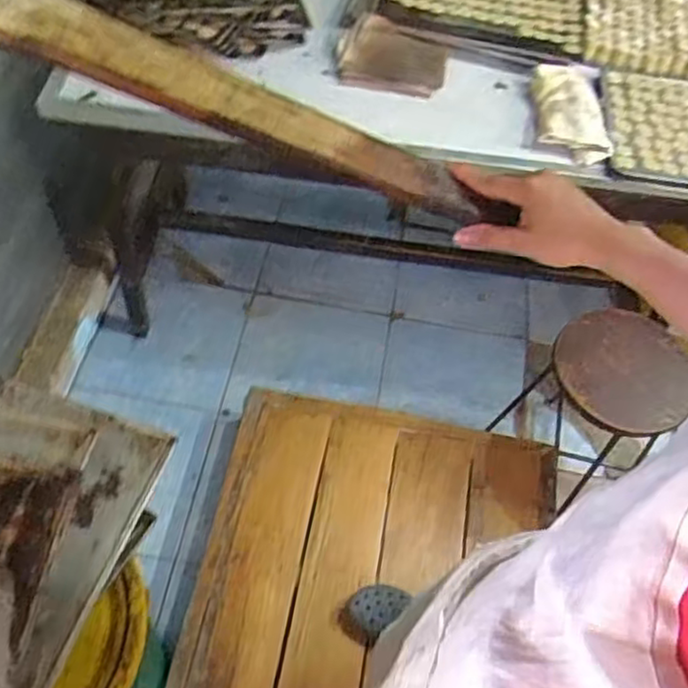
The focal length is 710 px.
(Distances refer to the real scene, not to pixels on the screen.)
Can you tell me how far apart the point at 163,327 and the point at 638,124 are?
49.52 inches

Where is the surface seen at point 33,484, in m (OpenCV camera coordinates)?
(-0.458, 0.208, 1.051)

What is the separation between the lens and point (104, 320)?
1920 mm

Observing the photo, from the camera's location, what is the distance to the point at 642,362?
1391 mm

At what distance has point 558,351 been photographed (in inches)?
54.98

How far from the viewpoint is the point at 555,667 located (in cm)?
33.4

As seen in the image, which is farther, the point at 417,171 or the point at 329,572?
the point at 329,572

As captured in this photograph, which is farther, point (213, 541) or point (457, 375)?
point (457, 375)

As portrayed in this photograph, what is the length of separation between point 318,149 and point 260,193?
1260mm

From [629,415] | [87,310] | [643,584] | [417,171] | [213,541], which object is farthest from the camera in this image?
[87,310]

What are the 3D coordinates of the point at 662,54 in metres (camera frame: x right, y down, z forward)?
(0.703, -0.637, 1.582)

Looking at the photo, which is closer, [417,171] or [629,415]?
[417,171]

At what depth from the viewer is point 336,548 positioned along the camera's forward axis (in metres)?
1.516

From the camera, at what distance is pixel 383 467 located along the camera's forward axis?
1.620 m

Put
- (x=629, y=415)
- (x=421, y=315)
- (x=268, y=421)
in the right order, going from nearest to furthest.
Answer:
(x=629, y=415), (x=268, y=421), (x=421, y=315)

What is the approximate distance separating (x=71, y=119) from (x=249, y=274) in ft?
2.715

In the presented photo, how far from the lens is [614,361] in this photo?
4.576 feet

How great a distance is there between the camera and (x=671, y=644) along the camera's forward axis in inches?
10.47

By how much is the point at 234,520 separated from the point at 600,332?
2.799 feet

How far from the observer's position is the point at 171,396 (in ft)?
6.074

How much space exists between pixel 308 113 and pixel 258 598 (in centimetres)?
107.1

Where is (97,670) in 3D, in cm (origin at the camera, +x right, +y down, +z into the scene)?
(-34.8, 46.2, 99.4)

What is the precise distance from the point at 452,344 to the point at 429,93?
795mm
